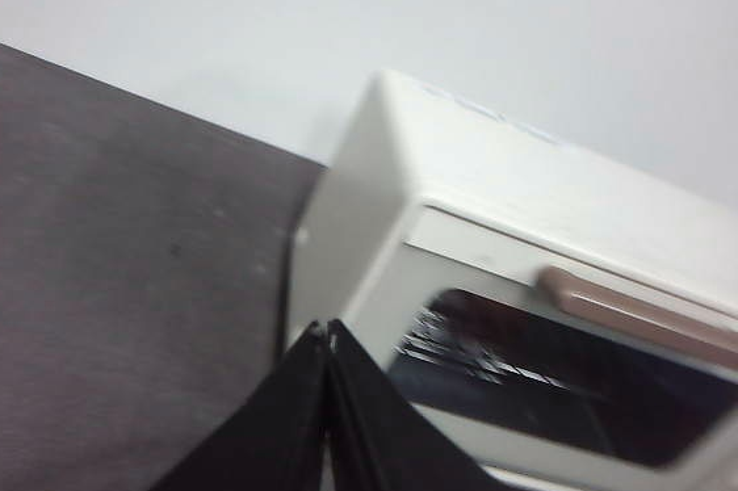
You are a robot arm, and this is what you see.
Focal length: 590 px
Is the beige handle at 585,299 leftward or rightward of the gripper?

right

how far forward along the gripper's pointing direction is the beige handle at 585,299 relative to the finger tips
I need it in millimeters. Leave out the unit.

137

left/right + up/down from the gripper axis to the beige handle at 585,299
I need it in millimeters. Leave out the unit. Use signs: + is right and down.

[123, 76]

